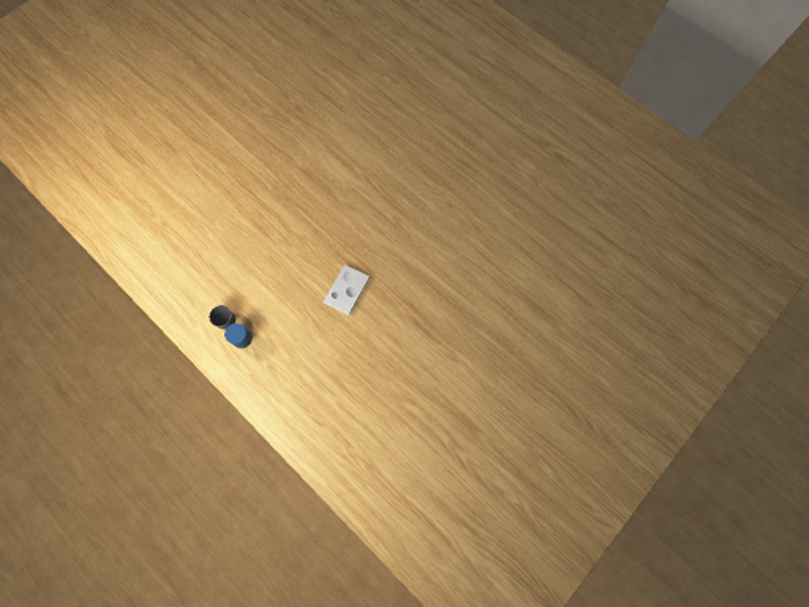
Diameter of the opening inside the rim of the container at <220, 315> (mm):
43
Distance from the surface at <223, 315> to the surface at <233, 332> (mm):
76
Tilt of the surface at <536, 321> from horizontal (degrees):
0
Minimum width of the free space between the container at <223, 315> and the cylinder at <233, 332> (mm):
11
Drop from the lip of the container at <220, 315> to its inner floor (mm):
33
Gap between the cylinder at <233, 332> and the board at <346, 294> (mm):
163
